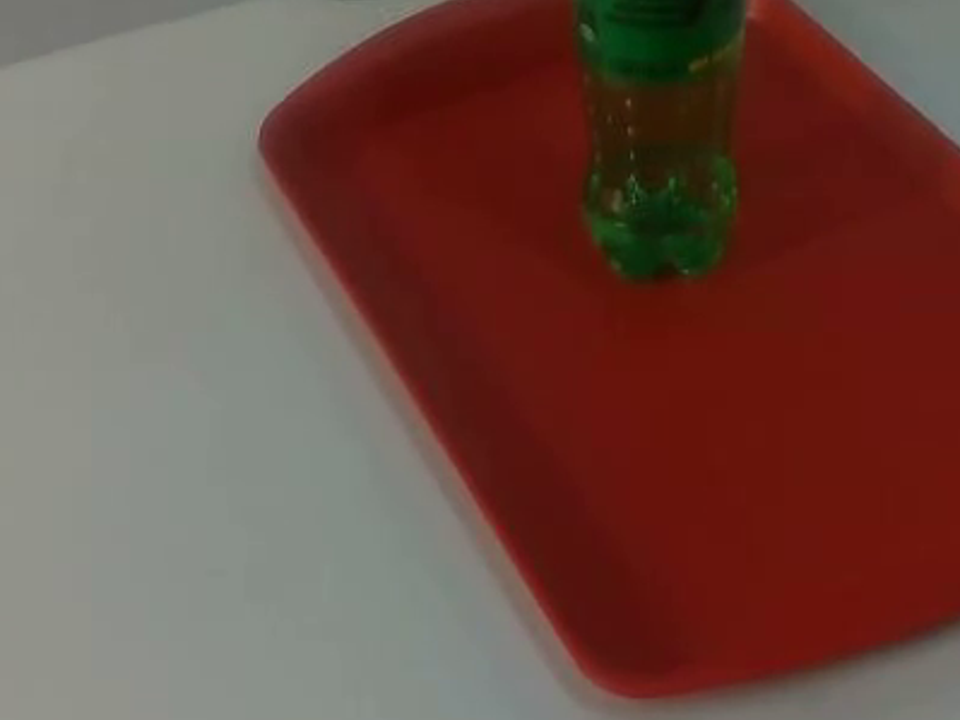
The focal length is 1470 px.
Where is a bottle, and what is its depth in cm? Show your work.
Position in the image: (658, 104)
Edge pixels: (585, 93), (735, 93)
Size in the image = 735 - 585 = 150 px
Actual size ≈ 5.4 cm
Distance from the camera = focal length × actual size / size in the image = 1470 × 5.4 / 150 = 52.9 cm
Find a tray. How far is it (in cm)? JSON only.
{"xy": [953, 490], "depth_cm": 51.1}
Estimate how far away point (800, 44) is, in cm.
67.8
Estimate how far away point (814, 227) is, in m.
0.604
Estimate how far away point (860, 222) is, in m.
0.605
